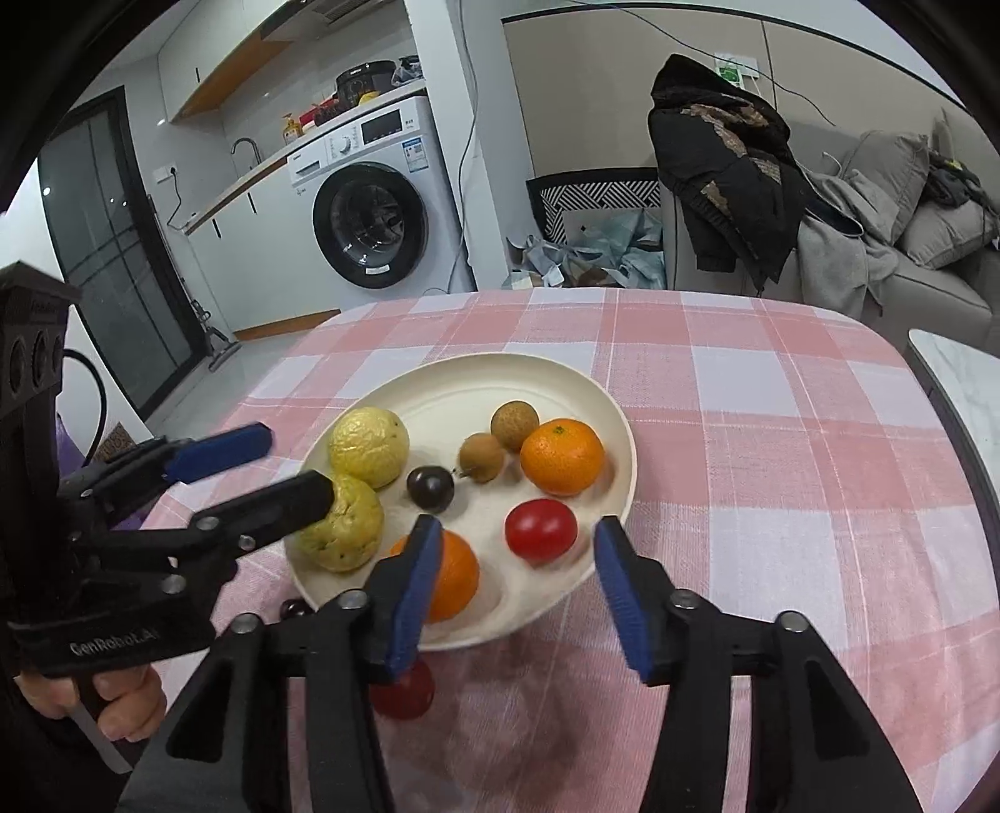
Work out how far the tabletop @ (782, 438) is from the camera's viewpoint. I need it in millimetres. 192 mm
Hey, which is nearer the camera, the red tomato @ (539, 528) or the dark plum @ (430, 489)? the red tomato
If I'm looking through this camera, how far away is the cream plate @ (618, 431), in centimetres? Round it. 19 cm
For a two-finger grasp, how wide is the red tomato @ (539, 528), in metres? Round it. 0.03 m
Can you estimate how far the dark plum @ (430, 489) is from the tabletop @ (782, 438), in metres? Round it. 0.21 m
